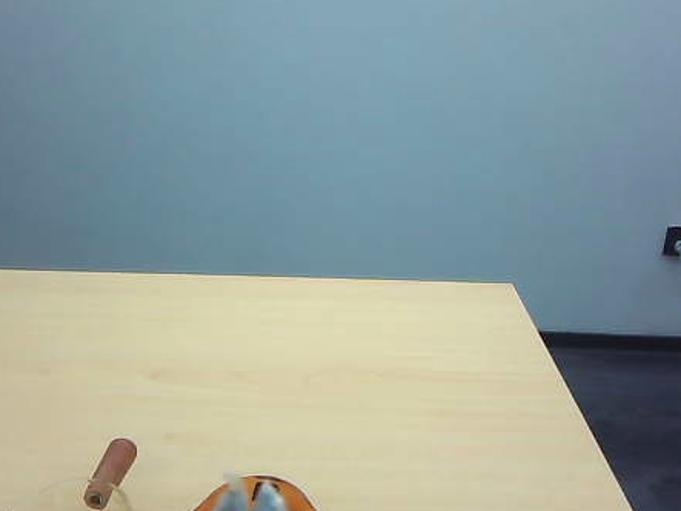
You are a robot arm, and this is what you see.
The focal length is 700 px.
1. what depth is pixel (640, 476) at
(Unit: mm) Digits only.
1674
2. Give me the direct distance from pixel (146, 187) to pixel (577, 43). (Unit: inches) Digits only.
46.6
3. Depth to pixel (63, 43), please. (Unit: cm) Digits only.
169.6
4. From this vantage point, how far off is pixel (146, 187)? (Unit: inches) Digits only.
73.3
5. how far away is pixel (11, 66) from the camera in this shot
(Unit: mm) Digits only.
1712
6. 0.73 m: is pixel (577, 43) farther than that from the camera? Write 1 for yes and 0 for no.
1
